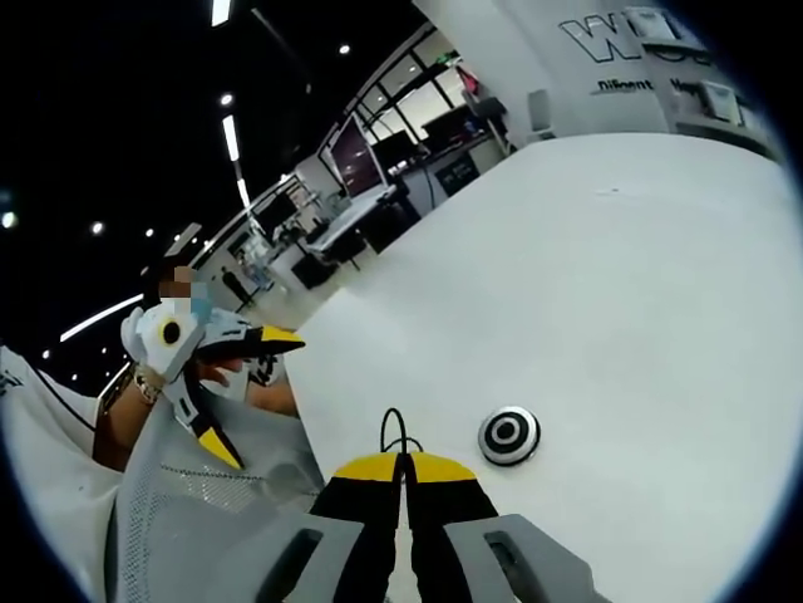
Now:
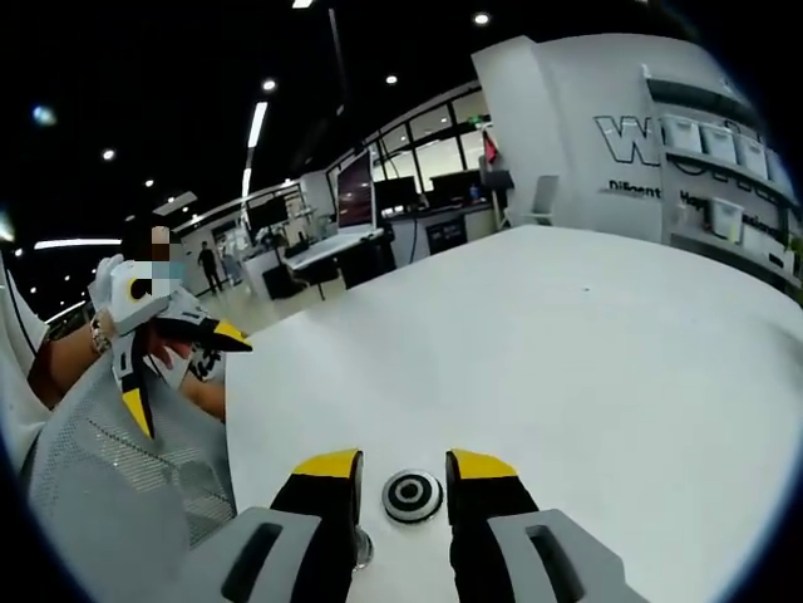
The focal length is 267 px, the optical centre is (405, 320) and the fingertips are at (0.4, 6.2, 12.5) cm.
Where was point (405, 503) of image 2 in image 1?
[503, 444]
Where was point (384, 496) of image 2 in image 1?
[480, 441]
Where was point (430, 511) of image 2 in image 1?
[530, 449]
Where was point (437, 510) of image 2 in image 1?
[536, 447]
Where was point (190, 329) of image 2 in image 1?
[235, 346]
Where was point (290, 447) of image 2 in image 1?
[369, 421]
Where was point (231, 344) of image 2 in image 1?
[282, 346]
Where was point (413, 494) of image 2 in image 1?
[510, 433]
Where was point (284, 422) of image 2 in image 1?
[356, 400]
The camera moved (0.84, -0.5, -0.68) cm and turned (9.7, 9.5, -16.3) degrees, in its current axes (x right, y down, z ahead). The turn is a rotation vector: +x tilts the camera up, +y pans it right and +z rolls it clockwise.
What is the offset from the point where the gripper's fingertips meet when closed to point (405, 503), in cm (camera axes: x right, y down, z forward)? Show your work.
Match in image 1: (503, 444)
Lens distortion: too large to triangulate
Depth ≈ 15.1 cm
Right of the camera ≈ 0.0 cm
Down from the camera ≈ 12.4 cm
Offset = (right, down, depth) - fingertips = (0.0, 12.4, 15.1) - (0.4, 6.2, 12.5) = (-0.4, 6.2, 2.6) cm
Between the fingers? no
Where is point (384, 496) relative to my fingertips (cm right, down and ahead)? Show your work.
Match in image 1: (480, 441)
Lens distortion: too large to triangulate
Depth ≈ 15.9 cm
Right of the camera ≈ -1.5 cm
Down from the camera ≈ 12.5 cm
Offset = (right, down, depth) - fingertips = (-1.5, 12.5, 15.9) - (0.4, 6.2, 12.5) = (-1.9, 6.3, 3.4) cm
Between the fingers? no
